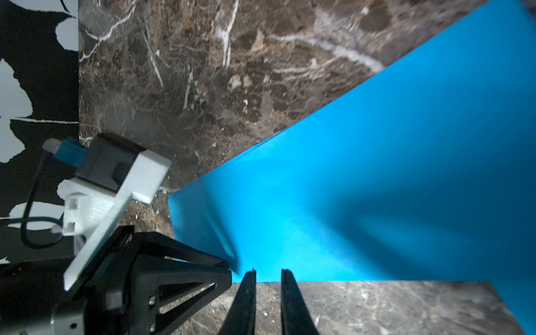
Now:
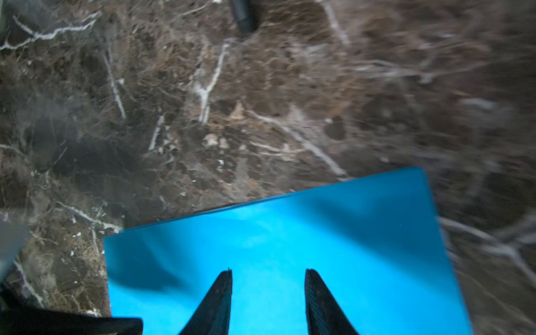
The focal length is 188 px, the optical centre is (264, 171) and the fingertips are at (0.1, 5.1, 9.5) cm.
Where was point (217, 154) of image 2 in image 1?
[241, 95]
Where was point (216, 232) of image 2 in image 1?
[245, 175]
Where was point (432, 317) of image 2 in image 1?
out of view
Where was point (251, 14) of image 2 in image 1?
out of view
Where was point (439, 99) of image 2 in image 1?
out of view
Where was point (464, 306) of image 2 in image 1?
out of view
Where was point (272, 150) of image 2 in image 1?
[297, 72]
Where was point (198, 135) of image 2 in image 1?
[223, 81]
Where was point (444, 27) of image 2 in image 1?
out of view
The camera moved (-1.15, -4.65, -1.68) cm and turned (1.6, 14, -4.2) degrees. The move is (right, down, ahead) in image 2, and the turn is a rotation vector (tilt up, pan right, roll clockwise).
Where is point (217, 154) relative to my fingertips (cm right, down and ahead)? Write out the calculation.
In image 1: (241, 95)
Lens distortion: small
Without the rotation = (241, 95) rotated by (-1.6, -14, 4.2) degrees = (198, 94)
Shift in y = 94 - 154 = -60 px
Pixels from centre = 94 - 171 = -77 px
Depth = (focal length * move down - pixels from centre * move ahead) / shift = (188 * (-4.65) - (-77) * (-1.68)) / (-60) = (-874.2 - 129.36) / (-60) = -1003.56 / (-60) = 16.7 cm
Right of the camera = (x - centre x) * depth / focal length = (217 - 264) * 16.7 / 188 = -4.2 cm
Down from the camera = (y - centre y) * depth / focal length = (154 - 171) * 16.7 / 188 = -1.5 cm
From the fingertips = (right, down, depth) - fingertips = (-4.2, -1.5, 16.7) - (0.1, 5.1, 9.5) = (-4.3, -6.6, 7.2) cm
Between the fingers? no
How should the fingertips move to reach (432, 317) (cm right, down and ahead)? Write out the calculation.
In image 1: out of view, so can't triangulate
Depth: about 12.1 cm
Right of the camera: about 10.8 cm
Down from the camera: about 8.8 cm
From the fingertips = (right, down, depth) - fingertips = (10.8, 8.8, 12.1) - (0.1, 5.1, 9.5) = (10.7, 3.7, 2.6) cm
Between the fingers? no
